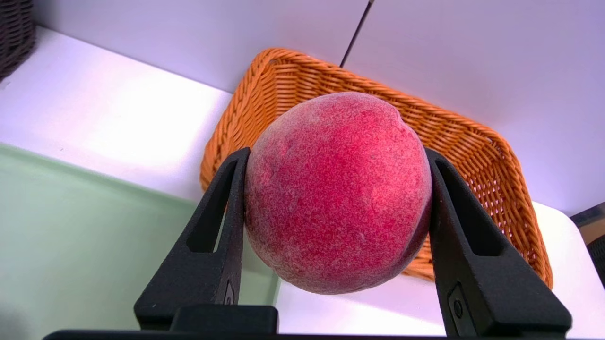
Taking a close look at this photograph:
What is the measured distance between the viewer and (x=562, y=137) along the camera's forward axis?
1.134ft

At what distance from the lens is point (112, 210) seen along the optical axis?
0.857 ft

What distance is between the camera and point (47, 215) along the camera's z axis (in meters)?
0.24

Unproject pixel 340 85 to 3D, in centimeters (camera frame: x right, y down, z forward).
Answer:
(3.8, -9.3, 32.8)

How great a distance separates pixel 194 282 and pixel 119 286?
20.6cm

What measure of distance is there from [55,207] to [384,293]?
29.6 cm

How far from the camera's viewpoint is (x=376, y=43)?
0.30 meters

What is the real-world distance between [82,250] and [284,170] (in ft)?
0.75

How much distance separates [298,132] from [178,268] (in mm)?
52

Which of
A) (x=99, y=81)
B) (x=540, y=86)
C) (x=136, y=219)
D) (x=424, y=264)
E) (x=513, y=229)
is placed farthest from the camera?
(x=99, y=81)

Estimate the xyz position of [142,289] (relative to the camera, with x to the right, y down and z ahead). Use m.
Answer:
(-0.125, 0.090, 0.234)

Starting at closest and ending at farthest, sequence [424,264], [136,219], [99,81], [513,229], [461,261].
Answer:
[461,261] → [424,264] → [136,219] → [513,229] → [99,81]

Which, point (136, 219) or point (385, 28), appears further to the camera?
point (385, 28)

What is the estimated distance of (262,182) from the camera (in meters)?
0.10

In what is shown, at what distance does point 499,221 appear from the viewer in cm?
30.0

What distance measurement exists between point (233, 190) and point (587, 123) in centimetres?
40.2

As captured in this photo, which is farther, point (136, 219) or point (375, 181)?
point (136, 219)

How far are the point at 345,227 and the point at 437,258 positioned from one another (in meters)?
0.03

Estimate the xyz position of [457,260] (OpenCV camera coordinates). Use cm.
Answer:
(4.1, 2.4, 8.3)

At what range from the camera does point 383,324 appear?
273mm

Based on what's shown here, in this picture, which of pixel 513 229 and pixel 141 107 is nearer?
pixel 513 229

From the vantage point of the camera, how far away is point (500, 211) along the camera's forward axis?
302 millimetres

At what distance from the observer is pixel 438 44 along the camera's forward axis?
290mm
